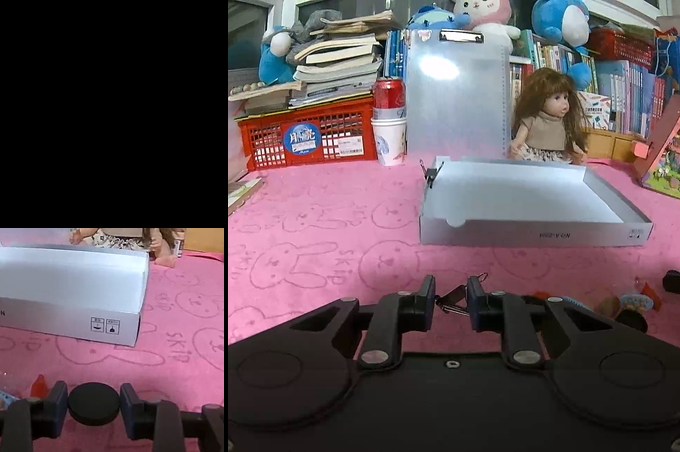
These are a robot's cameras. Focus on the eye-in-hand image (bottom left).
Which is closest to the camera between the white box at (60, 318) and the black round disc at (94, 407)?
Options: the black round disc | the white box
the black round disc
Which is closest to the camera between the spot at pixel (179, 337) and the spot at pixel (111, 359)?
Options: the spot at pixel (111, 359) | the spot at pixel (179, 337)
the spot at pixel (111, 359)
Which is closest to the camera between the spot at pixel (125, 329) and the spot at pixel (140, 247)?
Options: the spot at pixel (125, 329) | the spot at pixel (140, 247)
the spot at pixel (125, 329)
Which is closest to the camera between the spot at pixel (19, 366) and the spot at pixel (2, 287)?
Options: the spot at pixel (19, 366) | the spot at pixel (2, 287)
the spot at pixel (19, 366)
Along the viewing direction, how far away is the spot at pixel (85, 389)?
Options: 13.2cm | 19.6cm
13.2cm
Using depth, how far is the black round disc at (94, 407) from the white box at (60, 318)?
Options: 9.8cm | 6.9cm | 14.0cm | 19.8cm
14.0cm
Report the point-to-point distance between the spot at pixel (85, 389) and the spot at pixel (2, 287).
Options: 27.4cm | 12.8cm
27.4cm
